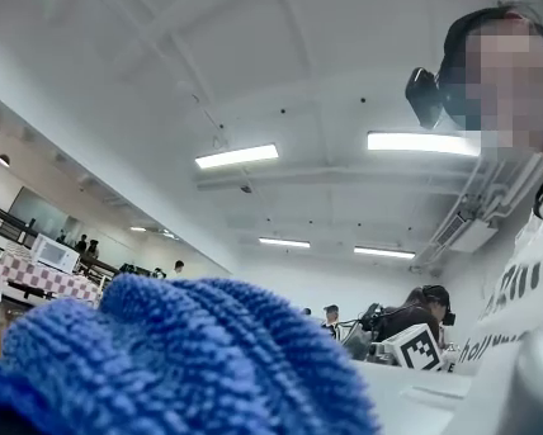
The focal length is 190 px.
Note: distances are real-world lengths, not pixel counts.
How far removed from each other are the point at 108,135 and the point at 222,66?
2027 mm

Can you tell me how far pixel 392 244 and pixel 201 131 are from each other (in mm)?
4729

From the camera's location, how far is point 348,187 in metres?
3.46

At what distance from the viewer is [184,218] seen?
3.89 metres

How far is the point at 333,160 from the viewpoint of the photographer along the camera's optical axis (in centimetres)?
316.6

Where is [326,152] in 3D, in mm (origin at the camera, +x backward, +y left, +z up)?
(-3043, -885, 1023)

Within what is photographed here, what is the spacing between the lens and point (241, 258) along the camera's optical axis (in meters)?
6.10

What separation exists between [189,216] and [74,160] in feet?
8.38

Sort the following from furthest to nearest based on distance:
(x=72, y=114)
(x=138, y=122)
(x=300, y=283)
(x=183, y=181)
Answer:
(x=300, y=283), (x=183, y=181), (x=138, y=122), (x=72, y=114)

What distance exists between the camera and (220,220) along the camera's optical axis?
509.4 centimetres

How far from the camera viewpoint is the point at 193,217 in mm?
4145

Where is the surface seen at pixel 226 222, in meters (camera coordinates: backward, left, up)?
(-5.377, 1.283, -0.132)

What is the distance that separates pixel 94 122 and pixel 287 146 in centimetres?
308.5

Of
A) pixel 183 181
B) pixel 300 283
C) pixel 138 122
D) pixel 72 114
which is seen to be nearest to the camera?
pixel 72 114

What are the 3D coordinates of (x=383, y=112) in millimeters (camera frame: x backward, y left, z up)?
(-2347, -1520, 1399)

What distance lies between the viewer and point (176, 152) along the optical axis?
3634 mm

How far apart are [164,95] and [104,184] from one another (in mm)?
1752

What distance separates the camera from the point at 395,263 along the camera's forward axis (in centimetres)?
475.4

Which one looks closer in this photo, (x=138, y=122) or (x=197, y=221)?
(x=138, y=122)

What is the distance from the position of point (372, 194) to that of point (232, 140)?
2.65 meters

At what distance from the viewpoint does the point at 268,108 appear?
2.67 meters

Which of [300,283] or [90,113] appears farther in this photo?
[300,283]

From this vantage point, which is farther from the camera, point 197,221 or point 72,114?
point 197,221
